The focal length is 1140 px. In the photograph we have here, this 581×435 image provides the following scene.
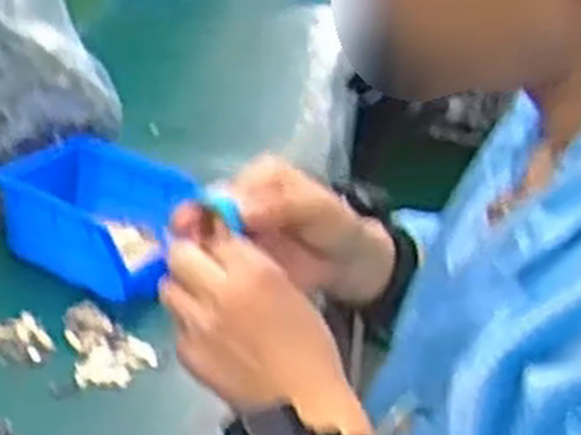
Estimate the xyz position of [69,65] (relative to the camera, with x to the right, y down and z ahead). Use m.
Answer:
(-0.189, -0.132, 0.965)

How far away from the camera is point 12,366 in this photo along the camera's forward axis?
77.2cm

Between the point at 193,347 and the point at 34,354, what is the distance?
221 millimetres

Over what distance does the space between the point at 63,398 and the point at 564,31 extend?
41.8 centimetres

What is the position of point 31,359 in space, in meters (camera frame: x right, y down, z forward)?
(-0.181, 0.100, 0.783)

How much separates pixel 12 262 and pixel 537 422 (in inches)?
20.95

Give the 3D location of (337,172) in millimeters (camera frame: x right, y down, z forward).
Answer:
(45, -45, 1170)

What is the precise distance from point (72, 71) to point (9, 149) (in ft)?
0.306

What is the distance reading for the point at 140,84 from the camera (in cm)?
180.5

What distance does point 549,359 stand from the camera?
0.480 meters

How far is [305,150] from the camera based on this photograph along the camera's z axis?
121.4cm

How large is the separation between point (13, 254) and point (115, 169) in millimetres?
109

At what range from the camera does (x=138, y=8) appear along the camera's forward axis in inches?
67.99

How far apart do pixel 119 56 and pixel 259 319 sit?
47.49 inches

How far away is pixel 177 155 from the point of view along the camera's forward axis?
1.196 m

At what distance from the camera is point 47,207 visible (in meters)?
0.860

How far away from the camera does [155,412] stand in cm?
75.2

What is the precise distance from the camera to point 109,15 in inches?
67.67
